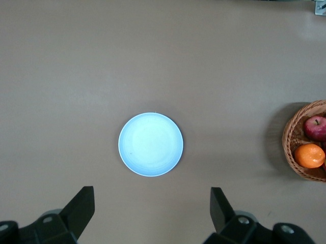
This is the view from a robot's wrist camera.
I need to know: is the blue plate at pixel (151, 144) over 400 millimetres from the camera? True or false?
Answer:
true
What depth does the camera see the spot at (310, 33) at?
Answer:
Its depth is about 61.8 centimetres.
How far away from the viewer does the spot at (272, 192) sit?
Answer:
Around 64.8 centimetres.
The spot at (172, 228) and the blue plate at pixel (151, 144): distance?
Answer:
Straight line: 29.0 centimetres.
